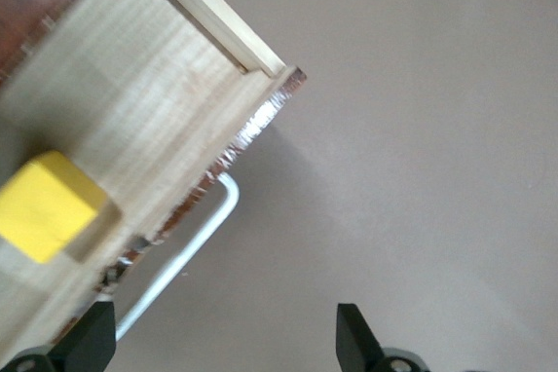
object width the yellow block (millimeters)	60
